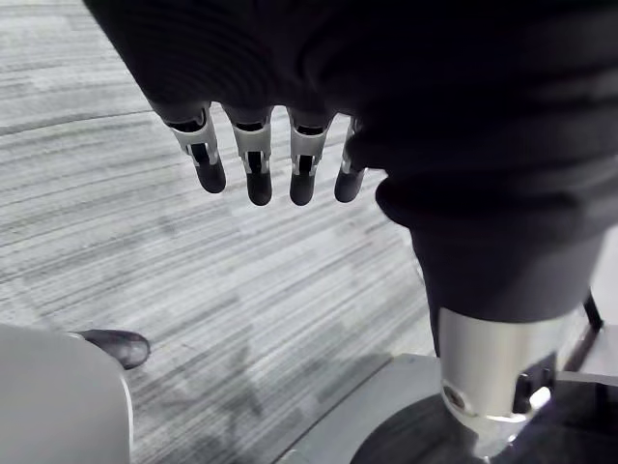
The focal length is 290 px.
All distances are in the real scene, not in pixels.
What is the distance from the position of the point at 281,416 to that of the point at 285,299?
0.244 m

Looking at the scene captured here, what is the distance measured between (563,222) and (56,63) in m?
0.837

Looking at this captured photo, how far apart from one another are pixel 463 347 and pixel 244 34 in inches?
4.40

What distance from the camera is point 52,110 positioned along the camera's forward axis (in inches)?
21.74

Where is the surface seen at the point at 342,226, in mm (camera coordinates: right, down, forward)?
(81, -42, 857)

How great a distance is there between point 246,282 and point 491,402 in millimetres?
591

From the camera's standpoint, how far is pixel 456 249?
0.076m

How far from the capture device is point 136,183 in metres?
0.596

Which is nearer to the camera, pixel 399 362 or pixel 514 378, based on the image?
pixel 514 378

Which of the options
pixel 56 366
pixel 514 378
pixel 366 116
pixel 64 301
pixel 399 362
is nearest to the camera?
pixel 366 116

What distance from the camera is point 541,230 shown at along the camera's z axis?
0.062m

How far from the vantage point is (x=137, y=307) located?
0.542m

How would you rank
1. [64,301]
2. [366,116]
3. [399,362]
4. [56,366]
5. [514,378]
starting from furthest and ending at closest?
[399,362]
[64,301]
[56,366]
[514,378]
[366,116]

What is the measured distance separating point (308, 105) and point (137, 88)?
0.740m

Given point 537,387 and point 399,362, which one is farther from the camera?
point 399,362

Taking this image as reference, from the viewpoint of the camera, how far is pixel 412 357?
762mm

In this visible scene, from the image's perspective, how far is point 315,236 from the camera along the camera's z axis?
79.4 centimetres

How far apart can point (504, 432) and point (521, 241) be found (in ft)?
0.337

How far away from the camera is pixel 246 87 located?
0.081m

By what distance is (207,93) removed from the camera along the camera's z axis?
0.087m

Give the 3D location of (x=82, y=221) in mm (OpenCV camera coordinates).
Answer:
(-417, -35, 532)

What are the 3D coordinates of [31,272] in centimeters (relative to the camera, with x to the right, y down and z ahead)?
(-46.0, 5.0, 47.8)

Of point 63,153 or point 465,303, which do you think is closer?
point 465,303
